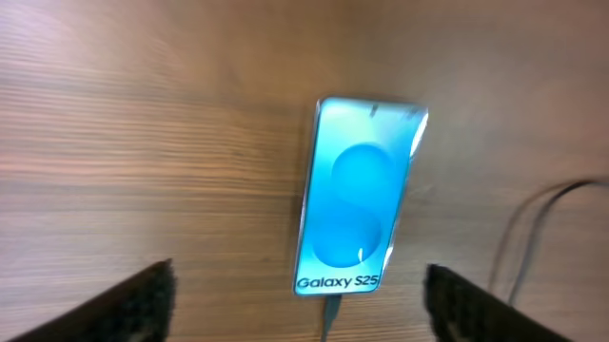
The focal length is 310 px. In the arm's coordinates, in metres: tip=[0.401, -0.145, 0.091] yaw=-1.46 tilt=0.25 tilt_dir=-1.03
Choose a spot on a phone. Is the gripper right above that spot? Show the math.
Phone: pixel (368, 131)
Going straight down, the gripper lands at: (266, 170)
Error right in the image ≈ 0.060 m
Error up in the image ≈ 0.025 m
Image right, in the arm's axes = (cos(yaw), sin(yaw)) = (cos(-1.46), sin(-1.46)) = (0.111, -0.994)
Image up, in the arm's axes = (-sin(yaw), cos(yaw)) = (0.994, 0.111)
Move = error right × image right + error up × image up = 0.060 × (0.111, -0.994) + 0.025 × (0.994, 0.111) = (0.032, -0.057) m
Target = tip + move = (0.401, -0.145) + (0.032, -0.057) = (0.433, -0.202) m
Length of the move = √(0.032² + (-0.057)²) = 0.065 m
Lined up (within 0.02 m)? 0.065 ≥ 0.02, so no
